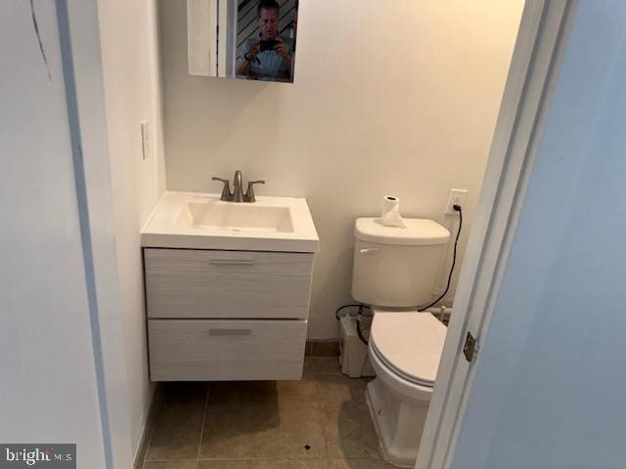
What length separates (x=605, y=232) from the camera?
0.62 metres

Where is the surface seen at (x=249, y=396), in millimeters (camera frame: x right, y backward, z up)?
(-278, -1856, -714)

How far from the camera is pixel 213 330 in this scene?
60.2 inches

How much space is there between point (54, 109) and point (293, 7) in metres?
1.26

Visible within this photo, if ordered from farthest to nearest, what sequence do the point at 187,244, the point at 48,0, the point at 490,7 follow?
the point at 490,7, the point at 187,244, the point at 48,0

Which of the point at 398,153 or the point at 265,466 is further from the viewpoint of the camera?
the point at 398,153

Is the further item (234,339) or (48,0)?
(234,339)

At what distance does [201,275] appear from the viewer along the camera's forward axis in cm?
145

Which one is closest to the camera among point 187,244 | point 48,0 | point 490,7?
point 48,0

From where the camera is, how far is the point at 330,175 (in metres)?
1.87

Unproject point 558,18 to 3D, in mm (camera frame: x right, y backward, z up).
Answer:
(311, -532, 274)

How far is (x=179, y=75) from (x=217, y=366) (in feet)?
3.72

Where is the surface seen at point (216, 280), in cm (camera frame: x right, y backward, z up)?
(-34, -146, -16)

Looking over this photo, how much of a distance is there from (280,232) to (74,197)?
1.18 meters

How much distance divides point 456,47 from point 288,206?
96 cm

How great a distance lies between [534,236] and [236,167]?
55.0 inches

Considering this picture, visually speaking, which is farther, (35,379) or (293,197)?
(293,197)

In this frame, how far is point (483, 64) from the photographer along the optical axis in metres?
1.78

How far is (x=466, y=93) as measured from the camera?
1.81 meters

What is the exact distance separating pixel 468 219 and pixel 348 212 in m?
0.59

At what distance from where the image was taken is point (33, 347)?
0.45 metres

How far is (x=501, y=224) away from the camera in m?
0.64

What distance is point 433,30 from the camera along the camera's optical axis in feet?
5.60
